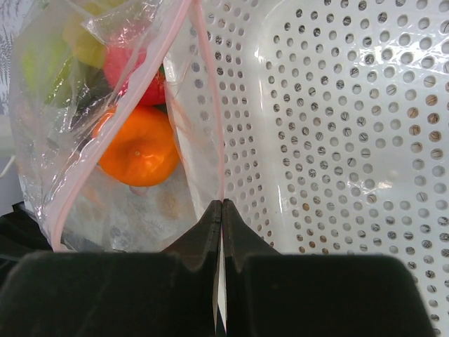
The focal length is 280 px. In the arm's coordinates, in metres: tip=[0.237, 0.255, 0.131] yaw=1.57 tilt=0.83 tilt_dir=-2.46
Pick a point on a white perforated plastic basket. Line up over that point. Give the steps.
White perforated plastic basket: at (334, 86)
Going straight down, the gripper lands at: (297, 166)
Gap right in the image ≈ 0.025 m
Gap up in the image ≈ 0.067 m
Image right, in the arm's axes = (cos(yaw), sin(yaw)) = (cos(1.57), sin(1.57)) = (0.001, 1.000)
Image up, in the arm's axes = (-sin(yaw), cos(yaw)) = (-1.000, 0.001)
Move = gap right × image right + gap up × image up = 0.025 × (0.001, 1.000) + 0.067 × (-1.000, 0.001) = (-0.067, 0.025) m
New position = tip + move = (0.237, 0.255) + (-0.067, 0.025) = (0.170, 0.280) m
Distance to move = √((-0.067)² + 0.025²) = 0.072 m
Lined up before the move (within 0.02 m)? 0.072 ≥ 0.02, so no
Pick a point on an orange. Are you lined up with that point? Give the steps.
Orange: at (141, 157)
Going straight down, the gripper lands at: (297, 166)
Gap right in the image ≈ -0.129 m
Gap up in the image ≈ 0.004 m
Image right, in the arm's axes = (cos(yaw), sin(yaw)) = (cos(1.57), sin(1.57)) = (0.001, 1.000)
Image up, in the arm's axes = (-sin(yaw), cos(yaw)) = (-1.000, 0.001)
Move = gap right × image right + gap up × image up = -0.129 × (0.001, 1.000) + 0.004 × (-1.000, 0.001) = (-0.004, -0.129) m
New position = tip + move = (0.237, 0.255) + (-0.004, -0.129) = (0.233, 0.126) m
Distance to move = √((-0.004)² + (-0.129)²) = 0.129 m
Lined up (within 0.02 m)? 0.129 ≥ 0.02, so no
